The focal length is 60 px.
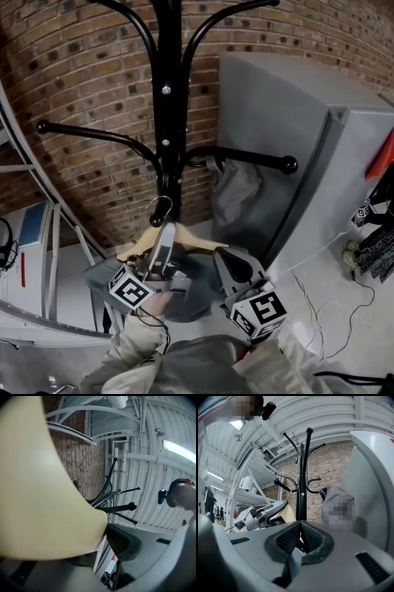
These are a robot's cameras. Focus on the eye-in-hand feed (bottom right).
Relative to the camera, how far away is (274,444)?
0.971 m

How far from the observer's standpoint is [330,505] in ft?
0.492

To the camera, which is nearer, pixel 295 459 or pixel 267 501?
pixel 267 501

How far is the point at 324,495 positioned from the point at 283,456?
5.532 feet

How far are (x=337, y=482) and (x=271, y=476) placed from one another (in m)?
1.051

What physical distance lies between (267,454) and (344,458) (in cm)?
178.1

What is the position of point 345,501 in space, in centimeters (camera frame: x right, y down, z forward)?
(14.6, 2.4, 13.5)

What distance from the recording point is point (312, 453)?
98.7cm

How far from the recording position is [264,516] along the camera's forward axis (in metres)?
0.150

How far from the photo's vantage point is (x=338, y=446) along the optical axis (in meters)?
0.749

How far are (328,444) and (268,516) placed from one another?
4.884 feet

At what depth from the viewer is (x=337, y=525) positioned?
0.432 ft

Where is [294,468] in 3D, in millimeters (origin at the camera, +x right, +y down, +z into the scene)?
(-23, -496, 1074)

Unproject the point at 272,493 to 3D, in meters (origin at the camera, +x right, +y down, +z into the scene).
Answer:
(-0.482, -0.003, 1.169)

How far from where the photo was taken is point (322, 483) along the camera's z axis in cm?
73.6

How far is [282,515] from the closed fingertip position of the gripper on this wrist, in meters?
0.092

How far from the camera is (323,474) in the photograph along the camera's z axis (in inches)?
30.25

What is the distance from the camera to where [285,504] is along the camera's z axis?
0.618 feet

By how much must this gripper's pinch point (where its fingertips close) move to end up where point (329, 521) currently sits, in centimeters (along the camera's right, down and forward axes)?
(9.3, 2.7, 3.2)

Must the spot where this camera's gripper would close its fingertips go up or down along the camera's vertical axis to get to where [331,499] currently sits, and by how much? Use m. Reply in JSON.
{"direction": "up", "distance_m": 0.035}

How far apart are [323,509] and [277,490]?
1074 millimetres

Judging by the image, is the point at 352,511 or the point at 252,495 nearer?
the point at 352,511

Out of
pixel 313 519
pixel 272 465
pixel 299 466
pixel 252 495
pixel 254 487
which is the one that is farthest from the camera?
pixel 272 465

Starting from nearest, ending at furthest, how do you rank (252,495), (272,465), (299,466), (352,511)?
(352,511)
(299,466)
(252,495)
(272,465)

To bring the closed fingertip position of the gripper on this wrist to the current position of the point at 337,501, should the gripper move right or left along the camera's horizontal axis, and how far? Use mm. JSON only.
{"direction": "right", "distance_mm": 118}

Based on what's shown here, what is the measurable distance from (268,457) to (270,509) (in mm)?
1854

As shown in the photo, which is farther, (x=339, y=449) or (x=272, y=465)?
(x=272, y=465)
